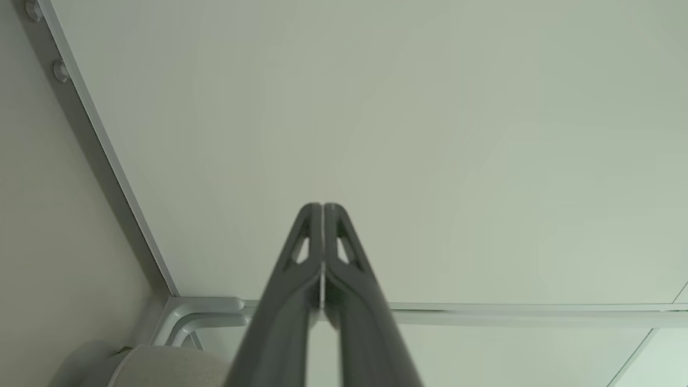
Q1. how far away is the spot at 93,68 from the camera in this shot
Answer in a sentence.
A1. In this image, the depth of the spot at 93,68 is roughly 0.540 m.

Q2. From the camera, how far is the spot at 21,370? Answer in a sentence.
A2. From the lens, the spot at 21,370 is about 0.505 m away.

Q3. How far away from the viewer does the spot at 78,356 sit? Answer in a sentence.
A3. The z-distance from the camera to the spot at 78,356 is 0.624 m.

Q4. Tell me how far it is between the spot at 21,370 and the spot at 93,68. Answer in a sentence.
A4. In the real scene, the spot at 21,370 and the spot at 93,68 are separated by 0.473 m, point to point.

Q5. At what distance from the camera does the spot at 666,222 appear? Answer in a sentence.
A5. The scene depth at the spot at 666,222 is 0.685 m.

